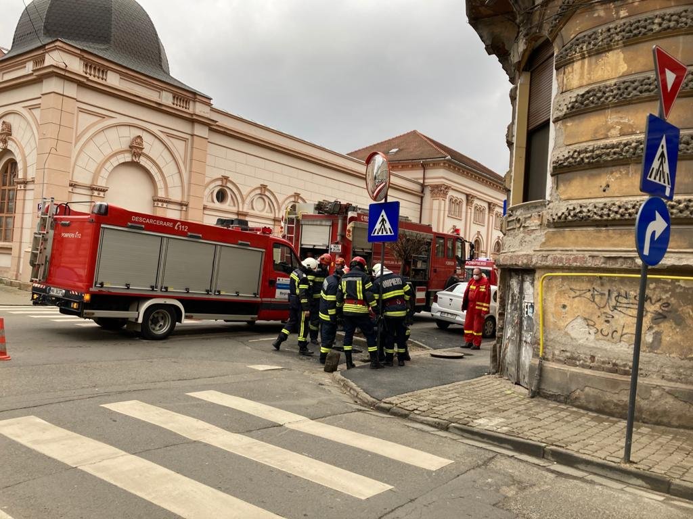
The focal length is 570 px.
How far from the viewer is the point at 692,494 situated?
4.66m

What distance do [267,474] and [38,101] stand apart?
2080cm

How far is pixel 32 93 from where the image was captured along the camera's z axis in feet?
69.3

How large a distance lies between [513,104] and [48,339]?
9.43m

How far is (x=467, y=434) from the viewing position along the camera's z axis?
6125mm

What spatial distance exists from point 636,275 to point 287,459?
182 inches

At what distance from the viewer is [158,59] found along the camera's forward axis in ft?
84.2

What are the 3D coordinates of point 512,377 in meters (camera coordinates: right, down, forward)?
(2.55, 1.81, 8.74)

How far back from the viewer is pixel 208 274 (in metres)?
12.6

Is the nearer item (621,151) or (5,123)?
(621,151)

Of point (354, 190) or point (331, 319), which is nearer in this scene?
point (331, 319)

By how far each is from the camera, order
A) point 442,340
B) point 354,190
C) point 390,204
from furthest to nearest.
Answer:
point 354,190
point 442,340
point 390,204

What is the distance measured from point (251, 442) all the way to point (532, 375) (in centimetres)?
414

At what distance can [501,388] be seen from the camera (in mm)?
8305

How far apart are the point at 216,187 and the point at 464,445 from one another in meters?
22.5

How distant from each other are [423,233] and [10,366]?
1343cm

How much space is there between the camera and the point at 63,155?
20.4 m

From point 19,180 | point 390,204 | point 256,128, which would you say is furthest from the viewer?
point 256,128

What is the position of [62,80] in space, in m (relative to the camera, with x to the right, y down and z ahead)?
(-10.14, -6.42, 20.36)

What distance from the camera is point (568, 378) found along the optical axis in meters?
7.26

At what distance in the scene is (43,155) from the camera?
20.3 m

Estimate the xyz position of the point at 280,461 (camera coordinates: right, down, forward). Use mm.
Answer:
(-565, 1730, 4883)

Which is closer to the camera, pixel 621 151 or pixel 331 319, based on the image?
pixel 621 151
